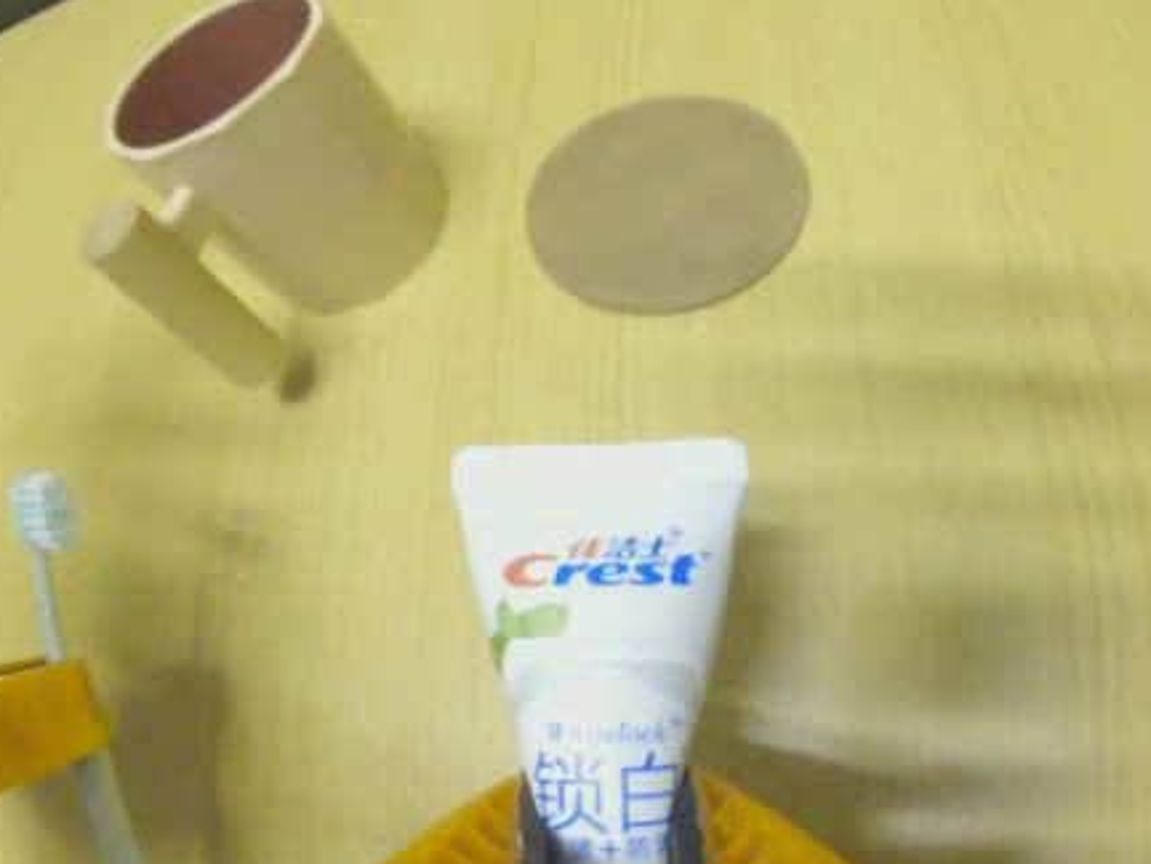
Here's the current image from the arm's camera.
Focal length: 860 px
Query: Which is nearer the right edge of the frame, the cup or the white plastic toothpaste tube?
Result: the white plastic toothpaste tube
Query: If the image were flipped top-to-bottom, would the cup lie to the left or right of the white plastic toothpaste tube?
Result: left
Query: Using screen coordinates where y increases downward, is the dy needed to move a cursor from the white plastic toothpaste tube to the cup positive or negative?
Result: negative
